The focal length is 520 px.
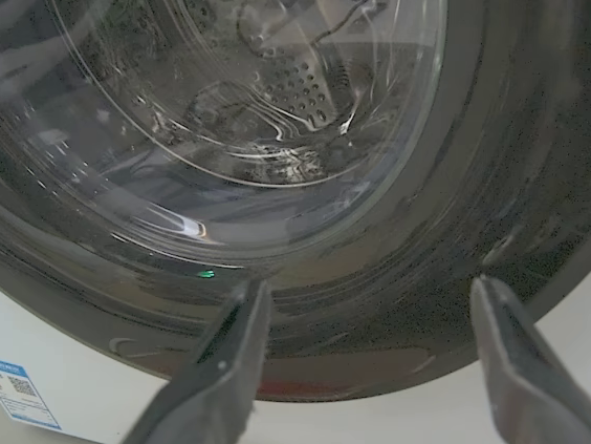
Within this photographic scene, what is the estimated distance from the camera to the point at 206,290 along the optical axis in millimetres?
376

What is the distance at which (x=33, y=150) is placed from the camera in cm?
39.2

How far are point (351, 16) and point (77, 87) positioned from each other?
8.30 inches

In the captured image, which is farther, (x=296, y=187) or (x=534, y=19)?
(x=296, y=187)

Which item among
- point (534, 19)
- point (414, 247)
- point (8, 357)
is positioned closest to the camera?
point (534, 19)

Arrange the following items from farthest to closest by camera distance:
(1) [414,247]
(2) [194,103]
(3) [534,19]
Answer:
1. (2) [194,103]
2. (1) [414,247]
3. (3) [534,19]

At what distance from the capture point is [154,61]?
38.9 cm

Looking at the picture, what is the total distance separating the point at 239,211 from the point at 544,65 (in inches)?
9.31

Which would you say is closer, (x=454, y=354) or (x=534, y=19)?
(x=534, y=19)

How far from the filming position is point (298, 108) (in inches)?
14.29

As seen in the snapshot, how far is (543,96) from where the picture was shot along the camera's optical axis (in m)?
0.211

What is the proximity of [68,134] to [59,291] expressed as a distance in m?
0.116

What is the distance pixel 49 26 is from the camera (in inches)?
14.97

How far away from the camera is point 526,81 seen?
8.42 inches

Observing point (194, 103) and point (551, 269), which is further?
point (194, 103)

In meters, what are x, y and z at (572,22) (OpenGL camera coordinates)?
(0.106, 0.077, -0.193)

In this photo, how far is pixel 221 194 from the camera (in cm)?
40.0

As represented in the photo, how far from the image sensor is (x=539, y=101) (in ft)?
0.700

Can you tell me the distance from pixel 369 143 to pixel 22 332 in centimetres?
39.8

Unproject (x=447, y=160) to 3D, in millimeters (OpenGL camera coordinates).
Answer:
(75, 31, -254)

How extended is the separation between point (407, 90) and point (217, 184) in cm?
17.9

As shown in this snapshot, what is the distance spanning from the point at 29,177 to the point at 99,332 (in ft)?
0.402

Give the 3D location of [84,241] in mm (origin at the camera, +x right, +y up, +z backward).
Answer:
(-154, -15, -401)
